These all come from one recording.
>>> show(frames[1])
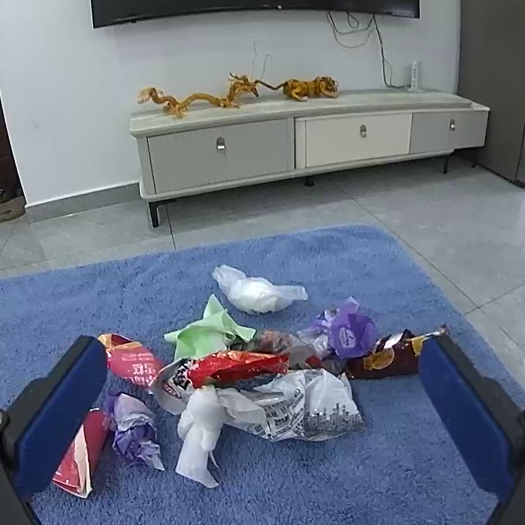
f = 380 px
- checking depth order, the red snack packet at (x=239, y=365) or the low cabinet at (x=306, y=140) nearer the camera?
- It looks like the red snack packet is nearer.
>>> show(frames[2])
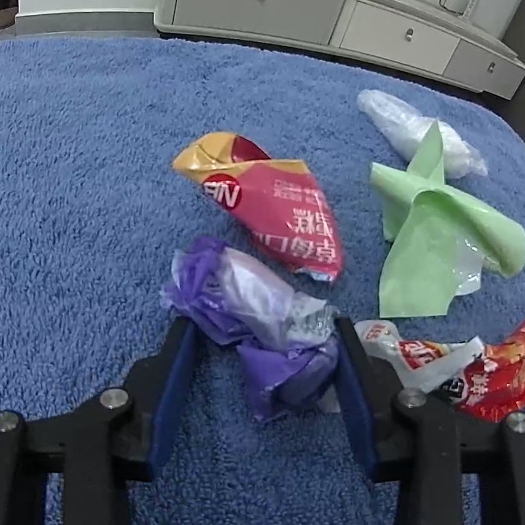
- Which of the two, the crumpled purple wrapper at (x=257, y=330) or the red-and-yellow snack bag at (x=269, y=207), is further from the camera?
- Looks like the red-and-yellow snack bag.
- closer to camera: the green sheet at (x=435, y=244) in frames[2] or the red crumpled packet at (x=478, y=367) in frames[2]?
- Should be the red crumpled packet.
